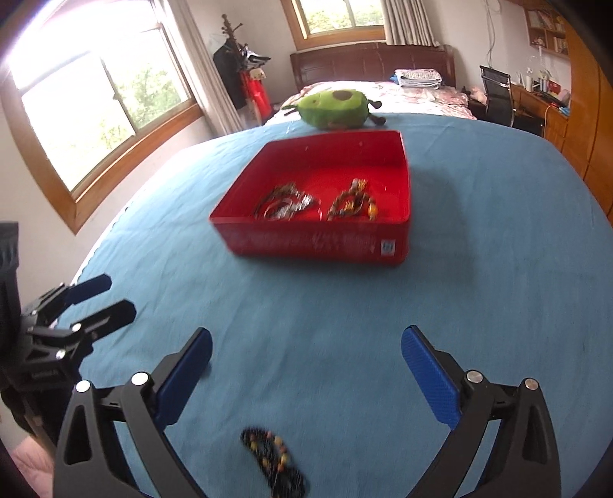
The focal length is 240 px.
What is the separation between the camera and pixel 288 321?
0.249 metres

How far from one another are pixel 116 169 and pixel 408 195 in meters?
1.686

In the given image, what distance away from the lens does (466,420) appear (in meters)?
0.044

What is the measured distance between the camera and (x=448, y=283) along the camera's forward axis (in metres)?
0.225

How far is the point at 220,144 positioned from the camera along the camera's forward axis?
28.66 inches

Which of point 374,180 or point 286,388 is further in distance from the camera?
point 374,180

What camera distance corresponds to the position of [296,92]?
7.440 ft

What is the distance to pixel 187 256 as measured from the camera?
0.364 m

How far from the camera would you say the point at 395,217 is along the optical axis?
11.95 inches

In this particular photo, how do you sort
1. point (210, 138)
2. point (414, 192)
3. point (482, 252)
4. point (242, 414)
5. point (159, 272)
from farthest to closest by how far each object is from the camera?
point (210, 138), point (159, 272), point (414, 192), point (482, 252), point (242, 414)

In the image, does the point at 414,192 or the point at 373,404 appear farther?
the point at 414,192

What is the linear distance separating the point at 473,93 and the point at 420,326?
111.81 inches

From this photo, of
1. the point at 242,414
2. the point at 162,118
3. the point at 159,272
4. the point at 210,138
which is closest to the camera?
the point at 242,414

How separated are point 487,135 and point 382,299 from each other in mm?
543

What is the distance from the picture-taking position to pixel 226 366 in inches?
9.11

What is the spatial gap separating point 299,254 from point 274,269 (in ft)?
0.126

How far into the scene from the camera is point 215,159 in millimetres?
637

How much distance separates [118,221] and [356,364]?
812mm

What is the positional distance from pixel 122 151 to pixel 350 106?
1595mm

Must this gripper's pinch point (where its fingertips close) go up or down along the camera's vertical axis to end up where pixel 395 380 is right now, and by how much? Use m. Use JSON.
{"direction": "down", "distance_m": 0.072}

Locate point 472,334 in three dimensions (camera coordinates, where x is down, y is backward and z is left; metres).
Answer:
(0.073, -0.185, -0.166)

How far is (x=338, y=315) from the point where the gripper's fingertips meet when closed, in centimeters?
11.7

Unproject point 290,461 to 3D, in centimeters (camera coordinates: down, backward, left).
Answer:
(18.2, -15.7, 1.4)

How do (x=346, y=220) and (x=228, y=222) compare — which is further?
(x=228, y=222)

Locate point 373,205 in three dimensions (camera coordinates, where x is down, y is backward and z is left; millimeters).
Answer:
(-77, -307, -92)

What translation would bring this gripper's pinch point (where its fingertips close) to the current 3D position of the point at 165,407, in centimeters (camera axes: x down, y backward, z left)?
(1.3, 7.1, 4.9)

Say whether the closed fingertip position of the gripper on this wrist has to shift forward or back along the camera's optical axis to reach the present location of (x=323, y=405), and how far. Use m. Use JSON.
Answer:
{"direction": "forward", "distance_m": 0.057}
